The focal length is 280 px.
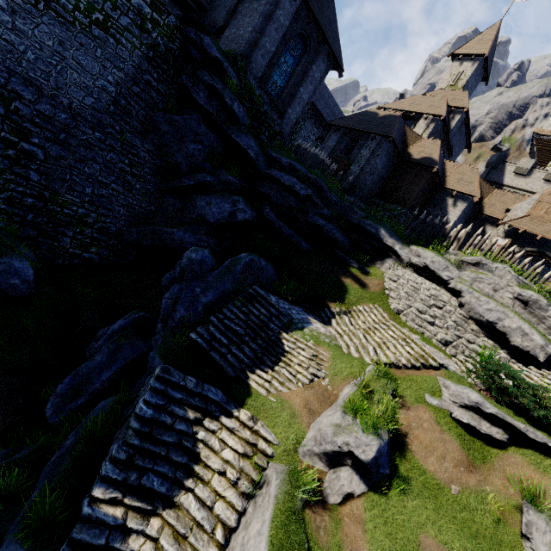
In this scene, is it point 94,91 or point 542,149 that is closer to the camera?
point 94,91

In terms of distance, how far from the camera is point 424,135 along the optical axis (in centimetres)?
2616

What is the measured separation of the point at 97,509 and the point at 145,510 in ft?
3.15

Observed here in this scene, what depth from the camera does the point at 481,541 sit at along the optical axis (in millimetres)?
6352

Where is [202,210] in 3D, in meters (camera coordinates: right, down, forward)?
(-3.93, -3.51, 14.88)

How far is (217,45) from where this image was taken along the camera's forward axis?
13.5 m

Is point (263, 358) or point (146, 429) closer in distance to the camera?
point (146, 429)

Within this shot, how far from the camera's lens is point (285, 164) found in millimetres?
16141

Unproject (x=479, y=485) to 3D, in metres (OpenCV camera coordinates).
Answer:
(5.43, 5.57, 7.32)

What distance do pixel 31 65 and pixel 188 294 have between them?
10.8 meters

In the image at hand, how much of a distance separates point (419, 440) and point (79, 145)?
17570 mm

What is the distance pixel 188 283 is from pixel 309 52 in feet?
53.4

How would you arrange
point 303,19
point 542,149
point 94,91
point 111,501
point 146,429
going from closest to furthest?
point 111,501, point 146,429, point 94,91, point 303,19, point 542,149

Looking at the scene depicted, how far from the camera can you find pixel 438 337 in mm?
14500

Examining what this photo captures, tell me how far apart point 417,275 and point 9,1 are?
21.1m

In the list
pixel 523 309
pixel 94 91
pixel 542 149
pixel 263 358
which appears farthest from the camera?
pixel 542 149

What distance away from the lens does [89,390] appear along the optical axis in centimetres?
980

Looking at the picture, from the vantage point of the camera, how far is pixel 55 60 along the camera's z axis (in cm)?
1101

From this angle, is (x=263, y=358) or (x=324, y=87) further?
(x=324, y=87)

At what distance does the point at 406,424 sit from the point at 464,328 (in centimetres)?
815

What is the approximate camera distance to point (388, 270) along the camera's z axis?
16891mm

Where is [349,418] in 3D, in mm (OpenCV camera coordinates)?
(2067, 4024, 7734)

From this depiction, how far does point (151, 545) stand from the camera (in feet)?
19.1
